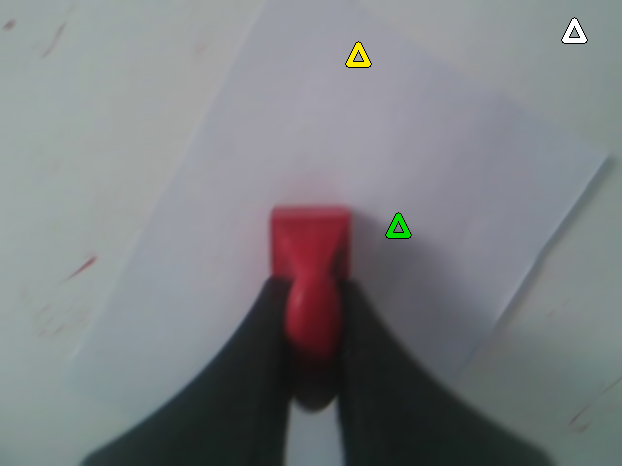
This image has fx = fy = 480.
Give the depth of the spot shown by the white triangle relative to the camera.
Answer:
0.123m
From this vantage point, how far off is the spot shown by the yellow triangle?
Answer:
0.127m
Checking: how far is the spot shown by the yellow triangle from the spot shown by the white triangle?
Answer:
0.055m
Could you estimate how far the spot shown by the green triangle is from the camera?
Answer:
0.133m
